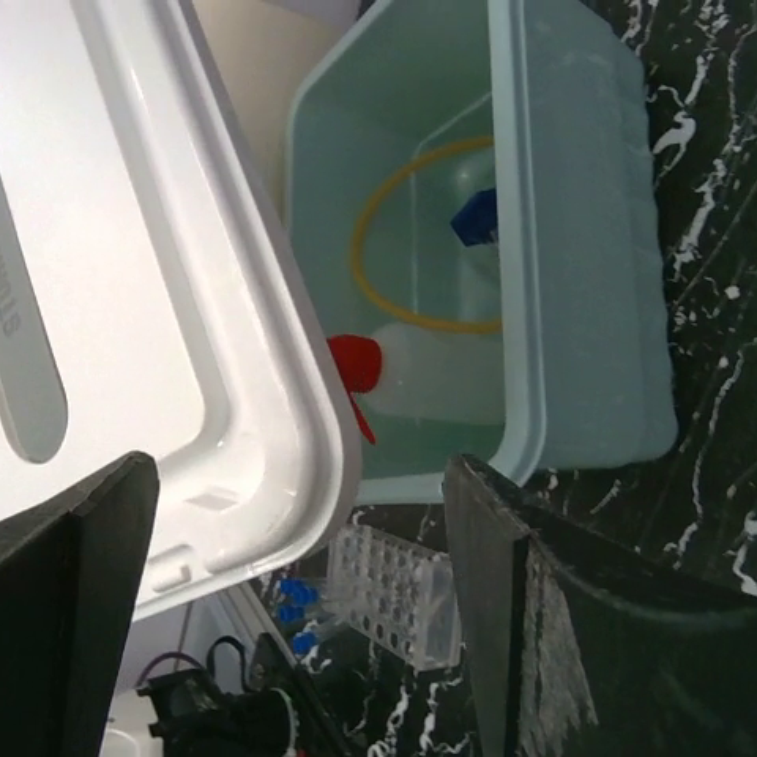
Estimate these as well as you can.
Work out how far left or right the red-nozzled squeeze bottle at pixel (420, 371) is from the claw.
About 6.4 cm right, I think.

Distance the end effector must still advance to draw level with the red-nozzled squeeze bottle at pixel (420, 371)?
Roughly 19.3 cm ahead of the tips.

